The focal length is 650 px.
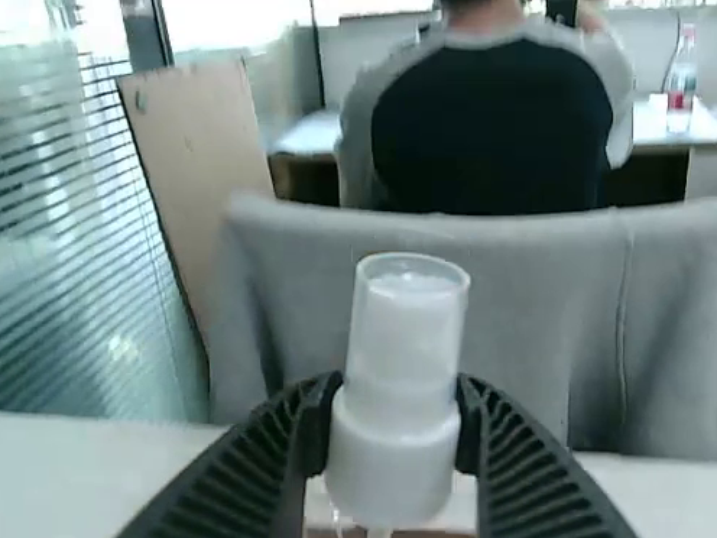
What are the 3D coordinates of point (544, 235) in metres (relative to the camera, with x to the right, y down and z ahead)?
(0.162, -0.030, 0.558)

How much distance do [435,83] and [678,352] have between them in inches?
18.46

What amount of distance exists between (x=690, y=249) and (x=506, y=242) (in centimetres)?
15.6

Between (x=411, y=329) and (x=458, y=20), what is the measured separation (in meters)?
0.830

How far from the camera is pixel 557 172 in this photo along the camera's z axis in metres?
0.871

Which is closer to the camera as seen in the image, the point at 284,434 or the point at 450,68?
the point at 284,434

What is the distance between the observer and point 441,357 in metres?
0.117

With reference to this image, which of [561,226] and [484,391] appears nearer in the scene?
[484,391]

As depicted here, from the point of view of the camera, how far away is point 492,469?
100 millimetres

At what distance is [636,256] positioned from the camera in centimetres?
55.6

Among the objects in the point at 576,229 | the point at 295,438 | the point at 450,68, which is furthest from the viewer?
the point at 450,68

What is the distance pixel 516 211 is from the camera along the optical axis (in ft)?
2.924

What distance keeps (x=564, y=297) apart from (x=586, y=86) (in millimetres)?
385

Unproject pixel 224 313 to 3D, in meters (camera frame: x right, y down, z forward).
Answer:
(-0.137, 0.046, 0.683)

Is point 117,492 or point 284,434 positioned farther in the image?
point 117,492

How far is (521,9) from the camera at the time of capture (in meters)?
0.861

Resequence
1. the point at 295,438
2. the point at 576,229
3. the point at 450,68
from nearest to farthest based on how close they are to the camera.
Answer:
the point at 295,438
the point at 576,229
the point at 450,68

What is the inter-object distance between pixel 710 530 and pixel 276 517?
508mm

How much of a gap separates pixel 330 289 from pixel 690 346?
0.340m

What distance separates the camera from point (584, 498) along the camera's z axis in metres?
0.091

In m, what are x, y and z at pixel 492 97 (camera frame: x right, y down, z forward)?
(0.175, -0.224, 0.849)

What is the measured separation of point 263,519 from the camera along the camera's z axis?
0.298 feet

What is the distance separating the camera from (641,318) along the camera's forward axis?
1.911 ft
